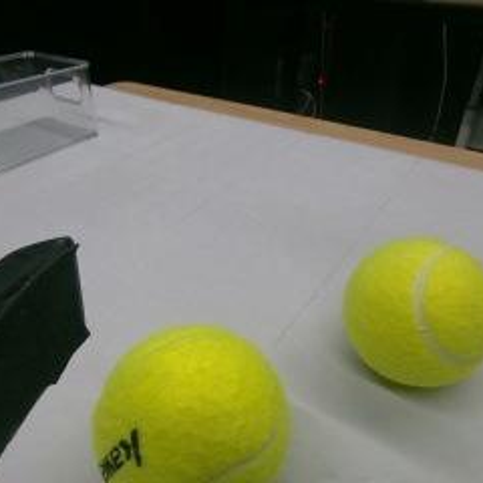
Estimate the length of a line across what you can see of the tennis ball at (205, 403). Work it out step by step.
Real size ≈ 6.0 cm
Edge pixels: (97, 403), (286, 403)
Size in the image = 286 - 97 = 189 px
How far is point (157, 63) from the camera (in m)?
1.266
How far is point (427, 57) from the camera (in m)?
1.450
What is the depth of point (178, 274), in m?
0.270
